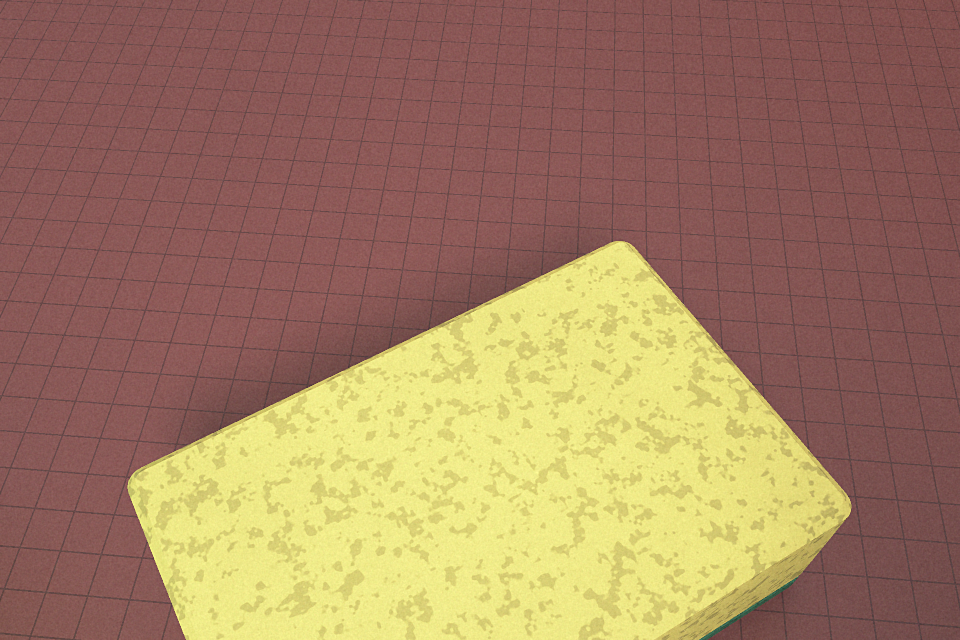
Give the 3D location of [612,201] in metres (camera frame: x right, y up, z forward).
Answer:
(0.036, 0.033, 0.256)

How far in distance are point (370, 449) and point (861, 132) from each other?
0.182 metres

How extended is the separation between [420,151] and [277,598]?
0.148 meters

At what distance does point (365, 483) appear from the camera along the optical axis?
16.7cm

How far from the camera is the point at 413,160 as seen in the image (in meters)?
0.266

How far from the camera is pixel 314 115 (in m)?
0.276

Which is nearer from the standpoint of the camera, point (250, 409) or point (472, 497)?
point (472, 497)

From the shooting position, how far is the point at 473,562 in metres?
0.158

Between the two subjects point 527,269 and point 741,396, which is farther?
point 527,269

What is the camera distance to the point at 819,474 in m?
0.167

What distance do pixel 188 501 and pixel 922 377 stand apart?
0.170m

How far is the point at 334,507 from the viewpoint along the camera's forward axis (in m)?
0.164

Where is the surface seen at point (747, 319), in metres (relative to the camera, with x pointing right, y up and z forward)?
(0.067, 0.000, 0.234)

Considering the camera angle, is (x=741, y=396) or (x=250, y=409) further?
(x=250, y=409)

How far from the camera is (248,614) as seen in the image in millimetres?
154

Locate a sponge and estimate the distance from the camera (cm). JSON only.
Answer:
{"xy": [500, 483], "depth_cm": 16.7}

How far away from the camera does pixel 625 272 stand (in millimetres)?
193

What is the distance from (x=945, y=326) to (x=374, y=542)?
6.16 inches
